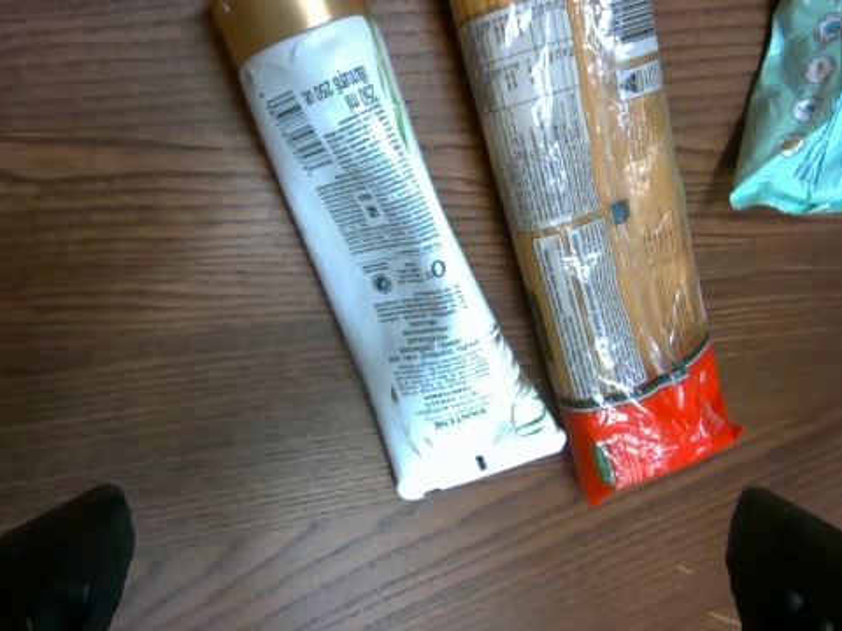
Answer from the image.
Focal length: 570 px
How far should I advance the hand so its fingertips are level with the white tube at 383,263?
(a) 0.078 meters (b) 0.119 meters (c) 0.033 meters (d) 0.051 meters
(b)
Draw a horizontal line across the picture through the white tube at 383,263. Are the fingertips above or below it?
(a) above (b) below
(b)
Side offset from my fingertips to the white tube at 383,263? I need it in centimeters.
Left by 1.3 centimeters
